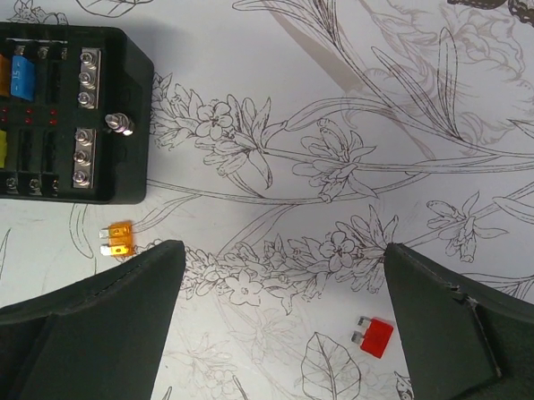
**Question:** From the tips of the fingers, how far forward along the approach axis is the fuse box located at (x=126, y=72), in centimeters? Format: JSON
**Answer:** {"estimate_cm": 7.6}

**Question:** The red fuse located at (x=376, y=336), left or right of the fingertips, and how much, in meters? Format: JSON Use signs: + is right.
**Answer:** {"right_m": 0.054}

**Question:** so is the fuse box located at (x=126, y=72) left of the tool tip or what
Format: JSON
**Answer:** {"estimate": true}

